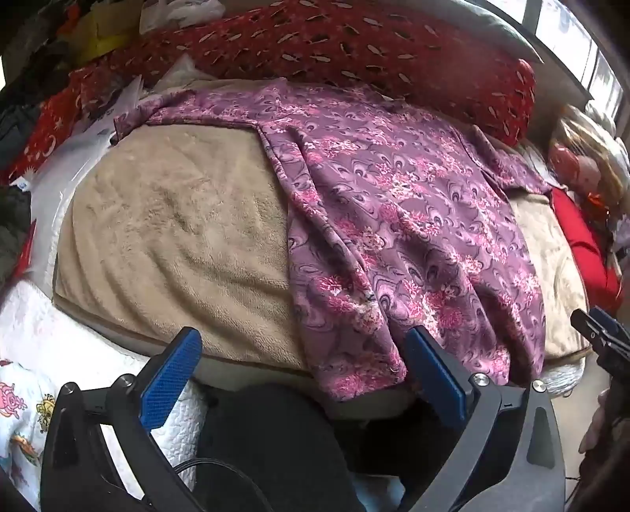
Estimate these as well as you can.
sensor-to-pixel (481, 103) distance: 41.4 cm
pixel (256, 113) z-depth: 34.3 cm
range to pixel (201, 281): 20.8 cm
